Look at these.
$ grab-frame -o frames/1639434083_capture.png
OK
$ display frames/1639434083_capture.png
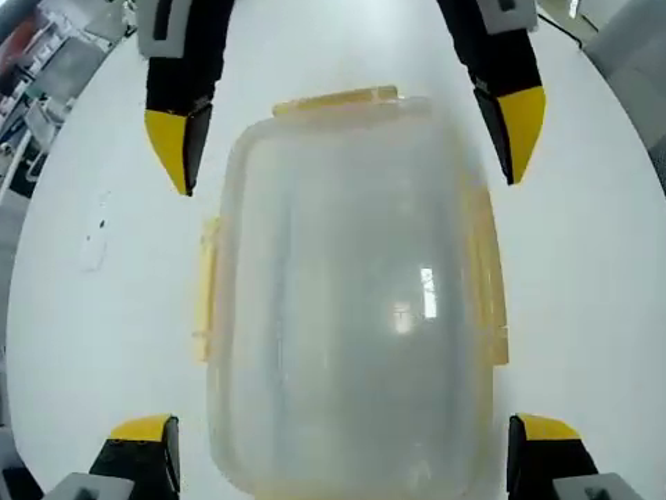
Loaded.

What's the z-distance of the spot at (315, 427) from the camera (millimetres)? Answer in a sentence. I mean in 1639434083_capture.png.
It's roughly 149 millimetres from the lens.
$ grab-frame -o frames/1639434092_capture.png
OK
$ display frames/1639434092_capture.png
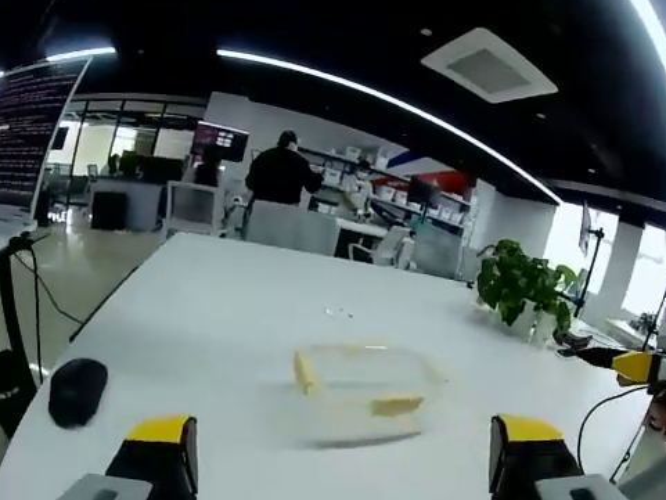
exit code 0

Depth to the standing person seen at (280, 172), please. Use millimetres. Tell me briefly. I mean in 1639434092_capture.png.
Roughly 2372 millimetres.
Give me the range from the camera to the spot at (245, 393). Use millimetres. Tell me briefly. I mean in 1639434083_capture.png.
167 millimetres.
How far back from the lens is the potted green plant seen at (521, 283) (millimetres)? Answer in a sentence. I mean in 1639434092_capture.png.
It's 734 millimetres away.
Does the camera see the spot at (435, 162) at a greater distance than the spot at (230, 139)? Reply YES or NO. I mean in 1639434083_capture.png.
NO
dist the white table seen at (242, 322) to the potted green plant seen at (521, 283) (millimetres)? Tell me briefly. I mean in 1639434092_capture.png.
Approximately 756 millimetres.
